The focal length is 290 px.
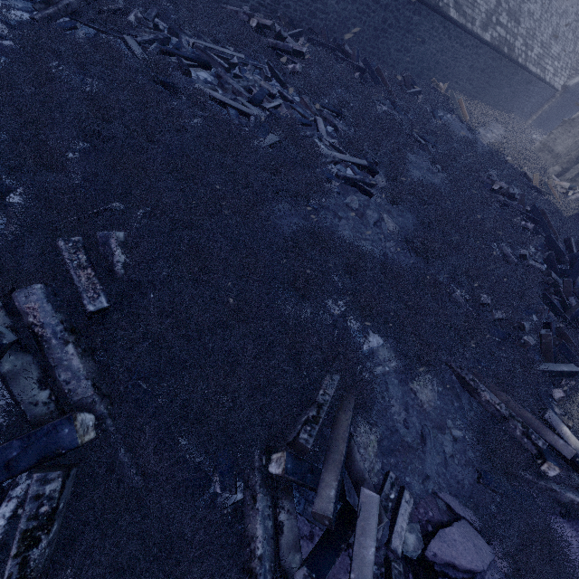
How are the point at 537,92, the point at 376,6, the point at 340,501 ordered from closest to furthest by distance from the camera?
the point at 340,501 < the point at 376,6 < the point at 537,92

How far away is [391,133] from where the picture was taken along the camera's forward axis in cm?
931

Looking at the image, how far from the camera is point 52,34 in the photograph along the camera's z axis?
4.97 meters

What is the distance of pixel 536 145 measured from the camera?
1758 cm

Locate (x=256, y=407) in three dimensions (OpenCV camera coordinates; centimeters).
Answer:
(-34, 121, 298)

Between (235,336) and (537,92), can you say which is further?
(537,92)

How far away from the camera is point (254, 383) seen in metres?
3.01

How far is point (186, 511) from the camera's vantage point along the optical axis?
2.31 m

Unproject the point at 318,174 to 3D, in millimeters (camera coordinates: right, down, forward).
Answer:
(593, -2325, 5836)

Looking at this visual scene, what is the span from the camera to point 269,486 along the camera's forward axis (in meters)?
2.66

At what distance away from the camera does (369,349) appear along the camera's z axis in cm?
433

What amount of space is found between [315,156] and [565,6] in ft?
90.5

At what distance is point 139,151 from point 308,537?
5.08 m

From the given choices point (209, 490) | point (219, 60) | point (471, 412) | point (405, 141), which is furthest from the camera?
point (405, 141)

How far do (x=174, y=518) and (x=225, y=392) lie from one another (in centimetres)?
102

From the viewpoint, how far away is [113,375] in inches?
108

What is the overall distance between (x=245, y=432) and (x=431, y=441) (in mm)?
2633

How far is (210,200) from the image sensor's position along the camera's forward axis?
413 centimetres

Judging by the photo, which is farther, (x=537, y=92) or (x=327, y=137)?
(x=537, y=92)

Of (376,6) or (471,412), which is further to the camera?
(376,6)

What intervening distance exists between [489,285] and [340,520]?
223 inches

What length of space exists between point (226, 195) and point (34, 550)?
4066 mm

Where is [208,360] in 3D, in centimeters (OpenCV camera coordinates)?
(-84, 74, 301)
